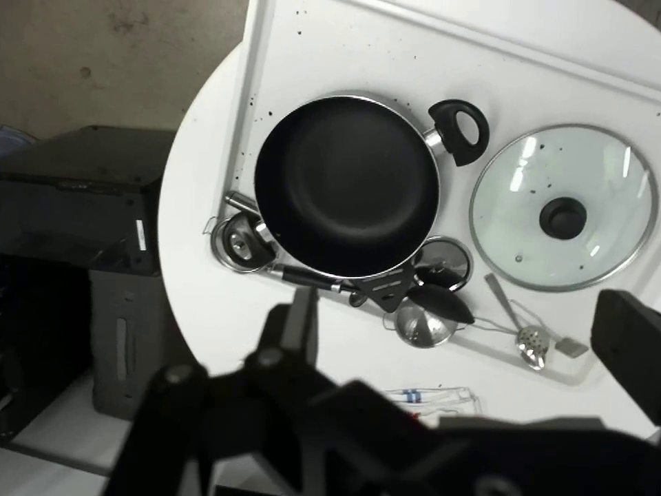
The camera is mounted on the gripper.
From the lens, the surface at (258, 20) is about 68.6 centimetres away.
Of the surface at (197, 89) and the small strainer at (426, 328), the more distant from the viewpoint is the surface at (197, 89).
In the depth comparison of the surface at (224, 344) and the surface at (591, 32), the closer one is the surface at (591, 32).
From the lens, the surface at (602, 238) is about 70.9 centimetres away.
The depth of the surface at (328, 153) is 75.1 centimetres.
